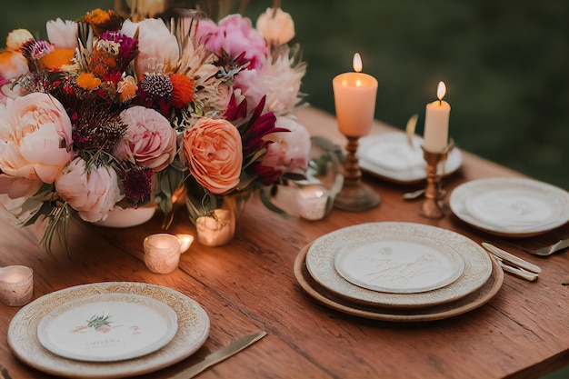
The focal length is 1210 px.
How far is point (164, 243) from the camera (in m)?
1.85
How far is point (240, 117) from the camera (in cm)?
193.1
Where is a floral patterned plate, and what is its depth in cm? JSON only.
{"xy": [108, 328], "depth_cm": 167.4}
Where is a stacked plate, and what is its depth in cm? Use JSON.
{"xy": [398, 271], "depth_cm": 183.1}
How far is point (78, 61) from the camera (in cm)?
188.0
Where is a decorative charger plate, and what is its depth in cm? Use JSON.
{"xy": [391, 311], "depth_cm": 173.1}
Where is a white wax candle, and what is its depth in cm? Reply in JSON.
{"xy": [354, 100], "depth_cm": 207.1}
